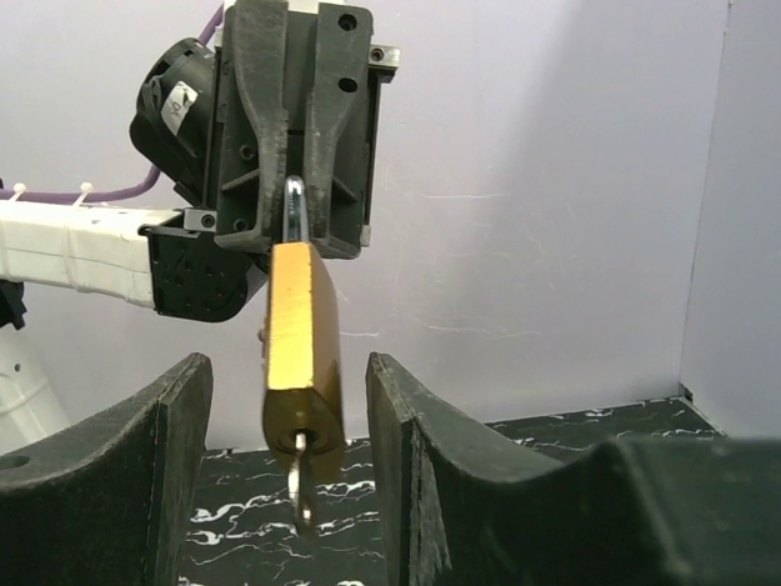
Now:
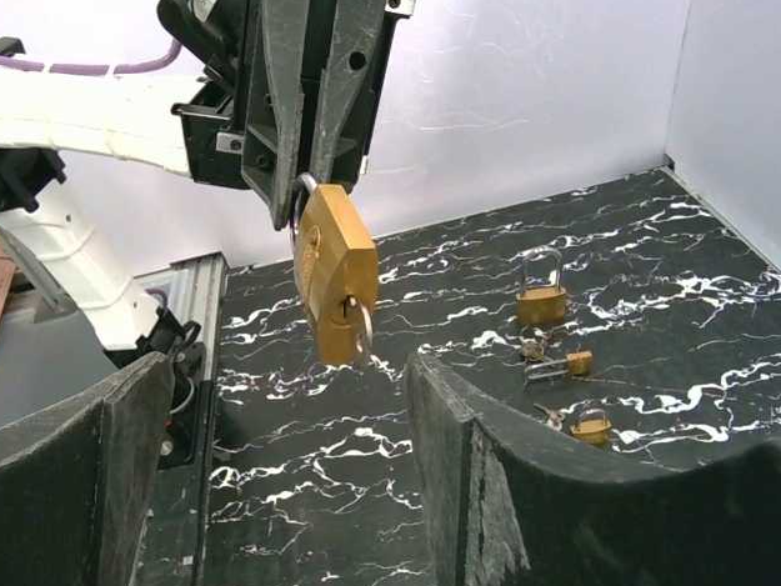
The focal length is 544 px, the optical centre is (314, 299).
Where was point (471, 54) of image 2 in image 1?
[485, 261]
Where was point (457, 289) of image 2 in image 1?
hidden
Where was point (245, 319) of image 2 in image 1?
[212, 513]
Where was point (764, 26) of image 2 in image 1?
[777, 271]
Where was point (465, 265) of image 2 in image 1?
hidden
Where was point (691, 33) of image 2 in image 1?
[699, 269]
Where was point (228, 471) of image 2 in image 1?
out of view
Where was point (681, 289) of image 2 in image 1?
hidden
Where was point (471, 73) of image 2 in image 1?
[484, 279]
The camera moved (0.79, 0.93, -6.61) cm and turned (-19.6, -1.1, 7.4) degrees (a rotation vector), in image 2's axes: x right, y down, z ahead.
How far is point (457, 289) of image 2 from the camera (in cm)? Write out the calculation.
Match in image 1: hidden, so can't triangulate
Depth by eye ≈ 74.6 cm
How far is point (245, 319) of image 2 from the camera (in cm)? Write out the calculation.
Match in image 1: (212, 513)
Lens distortion: small
Corrected for the turn = (212, 513) rotated by (19.6, 1.1, -7.4) degrees = (245, 327)
Parallax in y = 327 − 319 = 8 px, too small to triangulate
Depth by eye ≈ 81.0 cm
